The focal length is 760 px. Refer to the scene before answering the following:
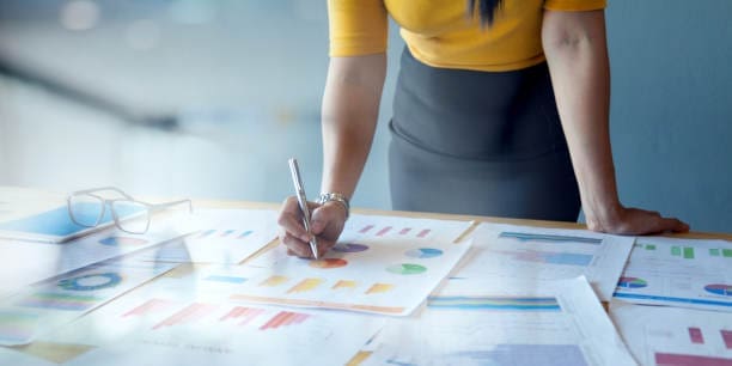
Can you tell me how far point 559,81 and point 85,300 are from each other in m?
0.67

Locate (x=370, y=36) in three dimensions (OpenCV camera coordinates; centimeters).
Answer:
(1, -21, 110)

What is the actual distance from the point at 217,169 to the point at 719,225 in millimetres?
1165

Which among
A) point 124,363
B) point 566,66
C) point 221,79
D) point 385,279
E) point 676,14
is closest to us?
point 124,363

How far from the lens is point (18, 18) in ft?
5.52

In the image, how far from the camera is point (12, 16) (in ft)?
5.45

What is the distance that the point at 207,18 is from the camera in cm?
194

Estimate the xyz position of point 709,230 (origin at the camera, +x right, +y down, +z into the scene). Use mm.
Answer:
(781, 107, 1726)

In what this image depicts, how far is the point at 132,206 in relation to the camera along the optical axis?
1.08 metres

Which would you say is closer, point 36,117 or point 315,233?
point 315,233

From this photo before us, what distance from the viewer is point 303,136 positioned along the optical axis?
6.51 ft

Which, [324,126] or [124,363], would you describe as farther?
[324,126]

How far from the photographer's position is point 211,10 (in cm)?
191

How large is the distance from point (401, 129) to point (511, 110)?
191mm

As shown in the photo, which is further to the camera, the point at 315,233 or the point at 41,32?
the point at 41,32

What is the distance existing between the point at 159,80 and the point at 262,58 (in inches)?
10.5

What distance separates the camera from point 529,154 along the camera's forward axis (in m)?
1.17

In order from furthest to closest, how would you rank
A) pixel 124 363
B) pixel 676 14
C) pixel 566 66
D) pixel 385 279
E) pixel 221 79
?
pixel 221 79 → pixel 676 14 → pixel 566 66 → pixel 385 279 → pixel 124 363

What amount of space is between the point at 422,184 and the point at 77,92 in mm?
1020

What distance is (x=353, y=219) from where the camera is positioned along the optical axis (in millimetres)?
1045

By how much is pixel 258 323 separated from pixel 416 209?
1.99 ft

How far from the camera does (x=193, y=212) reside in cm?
110

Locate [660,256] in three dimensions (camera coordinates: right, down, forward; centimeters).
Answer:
(32, 8, 83)
